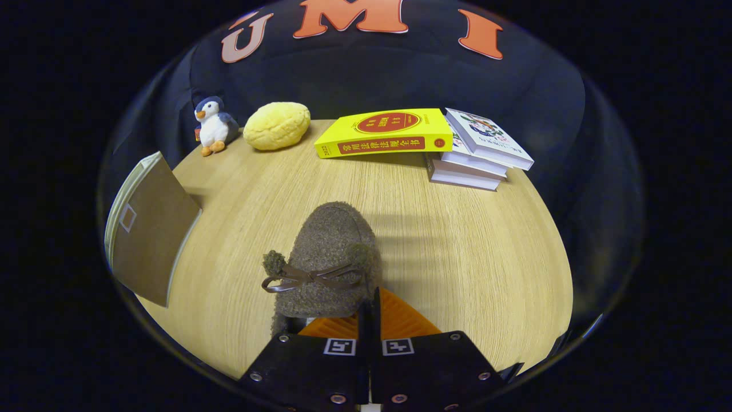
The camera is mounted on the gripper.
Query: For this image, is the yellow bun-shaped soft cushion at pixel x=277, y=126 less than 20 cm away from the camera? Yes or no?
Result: No.
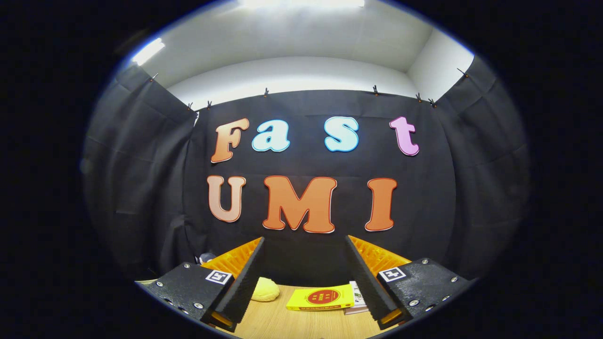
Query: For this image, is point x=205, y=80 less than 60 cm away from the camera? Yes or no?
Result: No.
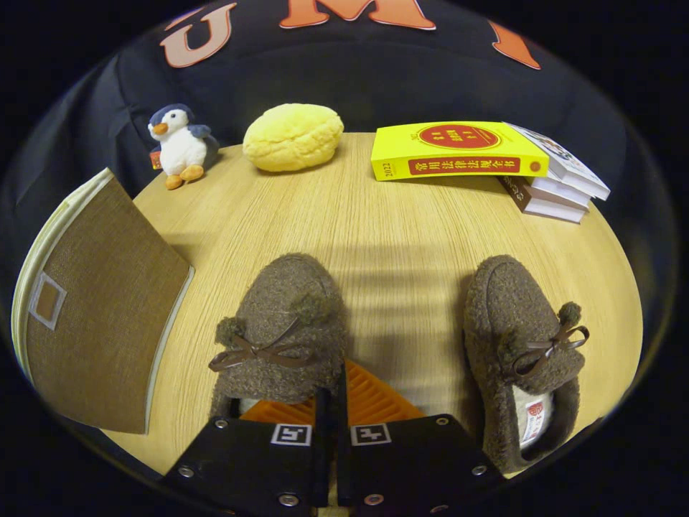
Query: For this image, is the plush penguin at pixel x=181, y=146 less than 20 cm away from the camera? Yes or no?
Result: No.
